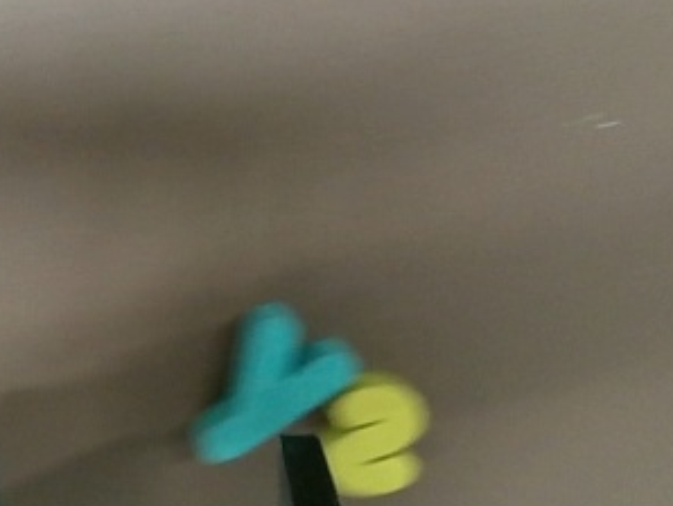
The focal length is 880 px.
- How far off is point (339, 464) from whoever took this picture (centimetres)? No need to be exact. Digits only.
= 19
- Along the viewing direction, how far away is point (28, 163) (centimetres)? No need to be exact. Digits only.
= 16
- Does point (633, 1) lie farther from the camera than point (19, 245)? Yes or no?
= yes
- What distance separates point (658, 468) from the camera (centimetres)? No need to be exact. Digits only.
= 22
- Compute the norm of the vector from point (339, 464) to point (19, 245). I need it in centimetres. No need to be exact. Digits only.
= 8
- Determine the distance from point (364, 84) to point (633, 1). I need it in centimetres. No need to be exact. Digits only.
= 6
